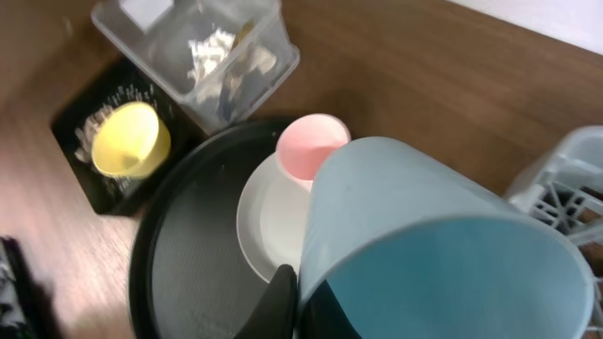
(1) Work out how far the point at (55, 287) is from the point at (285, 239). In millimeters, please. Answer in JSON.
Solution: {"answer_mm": 370}
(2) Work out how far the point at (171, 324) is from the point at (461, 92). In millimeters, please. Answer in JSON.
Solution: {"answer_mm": 466}
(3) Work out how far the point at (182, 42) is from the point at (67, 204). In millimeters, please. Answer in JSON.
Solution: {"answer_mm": 346}
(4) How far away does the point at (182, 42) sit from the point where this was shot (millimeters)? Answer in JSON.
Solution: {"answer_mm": 566}
